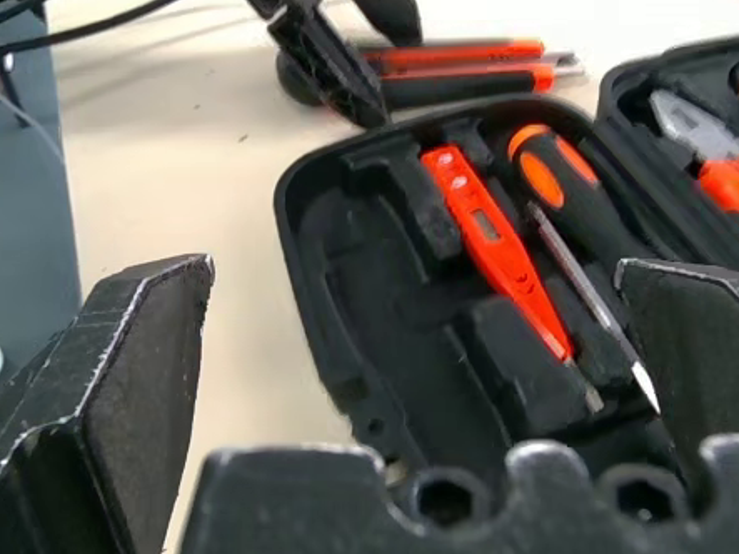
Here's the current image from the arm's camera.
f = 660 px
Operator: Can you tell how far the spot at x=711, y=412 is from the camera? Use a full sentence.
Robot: Seen from the camera, the spot at x=711, y=412 lies at a depth of 7.8 centimeters.
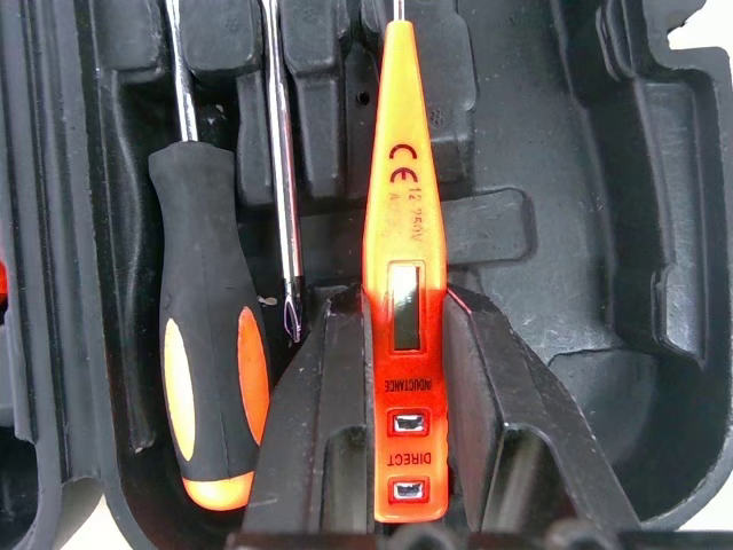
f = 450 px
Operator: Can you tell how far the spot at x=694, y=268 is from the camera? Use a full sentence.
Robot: Seen from the camera, the spot at x=694, y=268 lies at a depth of 9.9 centimeters.
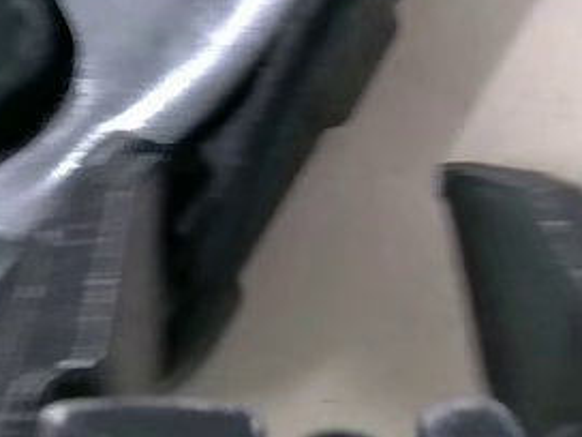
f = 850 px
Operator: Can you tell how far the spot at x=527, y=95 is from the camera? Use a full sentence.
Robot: Seen from the camera, the spot at x=527, y=95 lies at a depth of 11.9 centimeters.
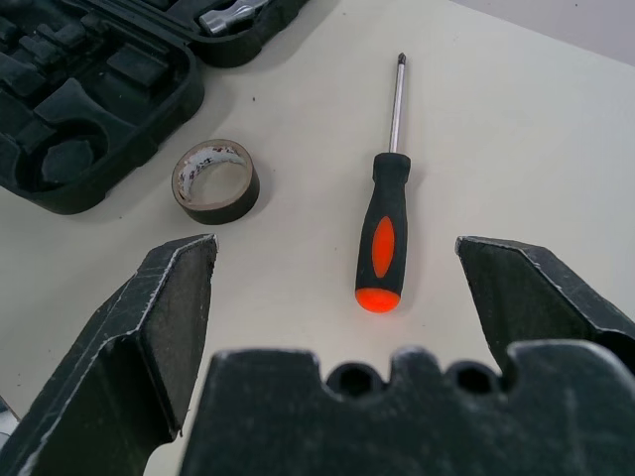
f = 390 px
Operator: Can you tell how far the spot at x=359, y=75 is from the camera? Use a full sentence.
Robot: Seen from the camera, the spot at x=359, y=75 lies at a depth of 27.7 centimeters.
